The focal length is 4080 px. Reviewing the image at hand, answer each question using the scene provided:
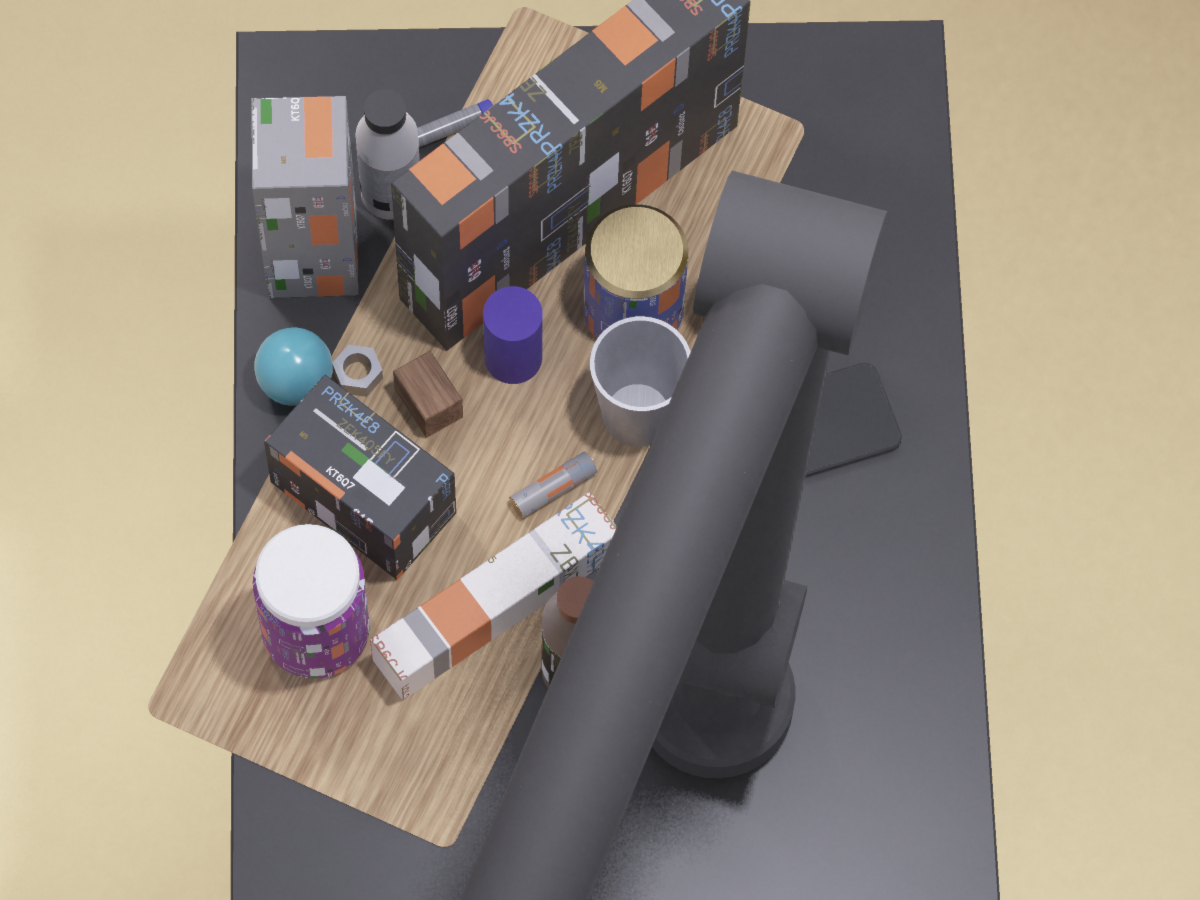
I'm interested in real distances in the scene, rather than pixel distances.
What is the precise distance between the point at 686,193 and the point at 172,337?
3.058 feet

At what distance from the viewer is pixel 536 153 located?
2.837m

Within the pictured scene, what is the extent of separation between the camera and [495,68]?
3.086 metres

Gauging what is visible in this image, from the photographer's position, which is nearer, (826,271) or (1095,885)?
(826,271)

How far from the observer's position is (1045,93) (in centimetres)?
396.1

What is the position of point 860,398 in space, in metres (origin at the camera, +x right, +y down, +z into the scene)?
(0.191, -0.038, 2.984)

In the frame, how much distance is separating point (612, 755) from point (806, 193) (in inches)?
13.57

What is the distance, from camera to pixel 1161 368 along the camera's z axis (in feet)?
12.653

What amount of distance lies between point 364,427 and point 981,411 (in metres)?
1.084

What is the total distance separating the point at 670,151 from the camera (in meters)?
3.008

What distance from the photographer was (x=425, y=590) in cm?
293.2

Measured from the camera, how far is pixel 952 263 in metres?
3.034

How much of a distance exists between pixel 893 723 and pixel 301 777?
422 millimetres

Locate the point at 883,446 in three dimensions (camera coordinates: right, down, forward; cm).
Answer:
(20.6, -0.3, 297.1)

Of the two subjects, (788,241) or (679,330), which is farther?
(679,330)

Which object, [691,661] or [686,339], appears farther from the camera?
[686,339]

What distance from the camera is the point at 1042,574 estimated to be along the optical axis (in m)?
3.779

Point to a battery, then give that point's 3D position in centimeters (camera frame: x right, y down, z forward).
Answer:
(553,484), at (-3.4, 2.5, 294.4)
